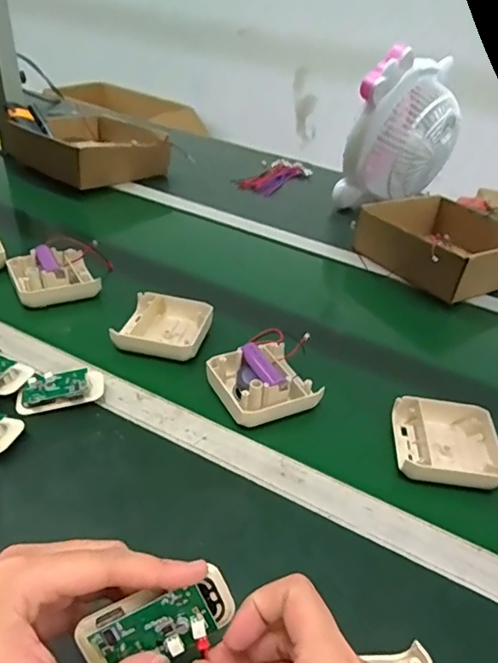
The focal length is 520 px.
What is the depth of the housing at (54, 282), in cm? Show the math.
Edges: (10, 279), (100, 279)
True size ≈ 11.1 cm
Size in pixels = 100 - 10 = 90 px
Depth = focal length * true size / size in pixels = 520 * 11.1 / 90 = 64.1 cm
